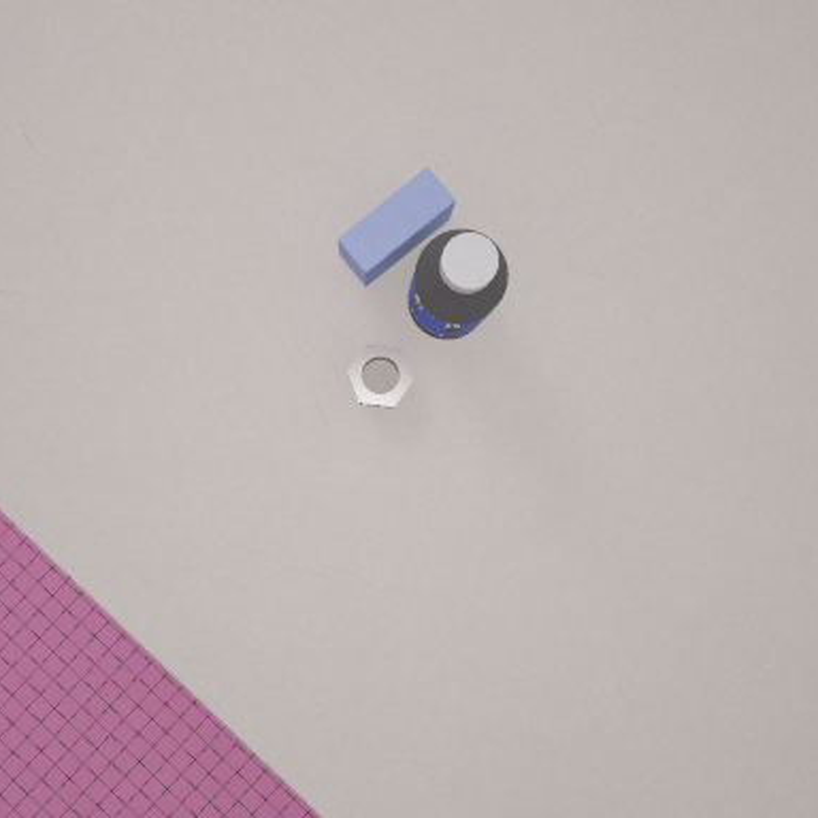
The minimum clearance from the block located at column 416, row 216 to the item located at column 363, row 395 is 1.6 in.
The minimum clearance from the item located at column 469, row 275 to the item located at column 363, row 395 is 0.8 in.
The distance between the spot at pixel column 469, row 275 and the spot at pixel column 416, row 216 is 3.6 in.
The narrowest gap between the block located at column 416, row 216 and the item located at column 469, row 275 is 0.6 in.
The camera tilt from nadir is 4°.
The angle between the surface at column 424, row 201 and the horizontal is 0°.
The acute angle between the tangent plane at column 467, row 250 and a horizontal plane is 0°.
